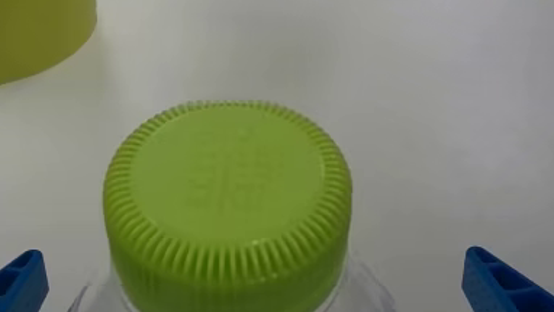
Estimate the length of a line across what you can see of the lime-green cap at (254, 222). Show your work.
Real size ≈ 2.9 cm
Opposite edges: (105, 222), (350, 222)
Size in the image = 350 - 105 = 245 px
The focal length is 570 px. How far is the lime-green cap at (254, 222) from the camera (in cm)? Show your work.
Distance from the camera = focal length * real size / size in the image = 570 * 2.9 / 245 = 6.7 cm
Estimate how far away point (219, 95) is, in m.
0.402
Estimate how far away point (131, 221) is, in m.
0.065
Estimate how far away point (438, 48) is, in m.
0.451
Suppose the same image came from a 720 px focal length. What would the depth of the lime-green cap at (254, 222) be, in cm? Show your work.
Distance from the camera = focal length * real size / size in the image = 720 * 2.9 / 245 = 8.5 cm
